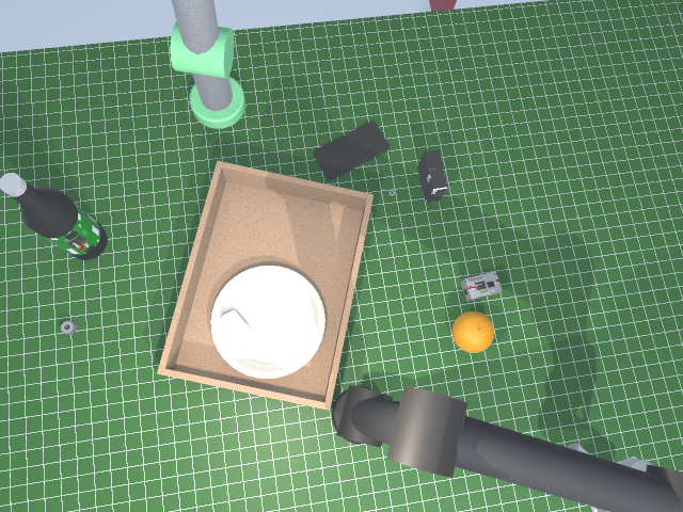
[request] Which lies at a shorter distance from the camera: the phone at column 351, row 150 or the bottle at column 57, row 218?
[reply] the bottle
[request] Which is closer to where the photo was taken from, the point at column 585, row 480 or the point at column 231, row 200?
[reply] the point at column 585, row 480
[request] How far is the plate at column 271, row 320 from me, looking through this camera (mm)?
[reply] 1084mm
